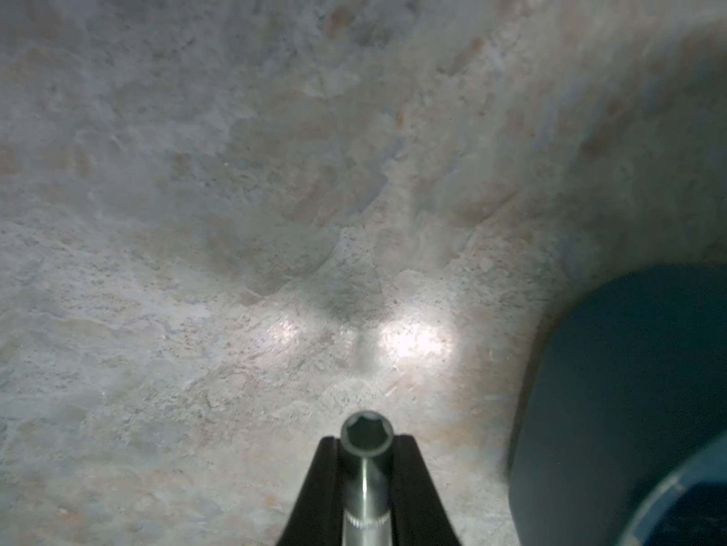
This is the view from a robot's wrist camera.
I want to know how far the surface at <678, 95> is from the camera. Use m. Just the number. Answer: 0.094
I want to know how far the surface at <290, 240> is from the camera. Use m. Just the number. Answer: 0.113
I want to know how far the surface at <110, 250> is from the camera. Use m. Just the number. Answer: 0.116
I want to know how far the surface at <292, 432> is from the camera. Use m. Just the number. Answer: 0.146
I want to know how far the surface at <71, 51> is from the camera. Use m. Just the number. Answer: 0.094
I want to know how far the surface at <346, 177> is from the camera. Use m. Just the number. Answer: 0.105
